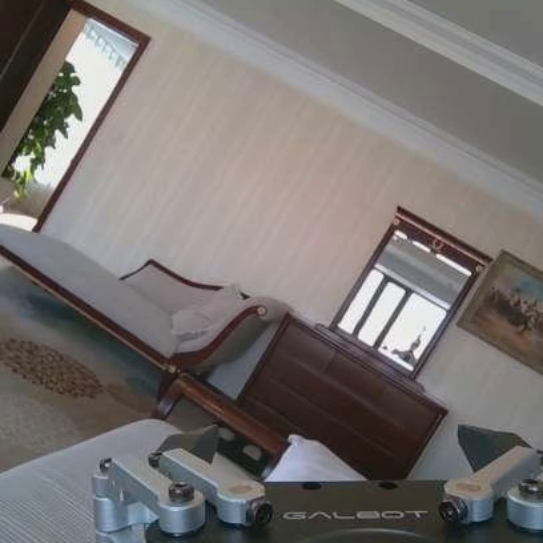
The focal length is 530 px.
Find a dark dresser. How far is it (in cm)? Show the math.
Pixel: (316, 387)
Edges: (263, 356), (420, 449)
Apparent span = sqrt((420 - 263)^2 + (449 - 356)^2) = 182 px
Actual span ≈ 111.9 cm
Distance = focal length * actual span / apparent span = 530 * 111.9 / 182 = 325.9 cm
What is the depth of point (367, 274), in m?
3.68
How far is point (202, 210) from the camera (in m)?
3.90
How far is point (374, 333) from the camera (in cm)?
367.3
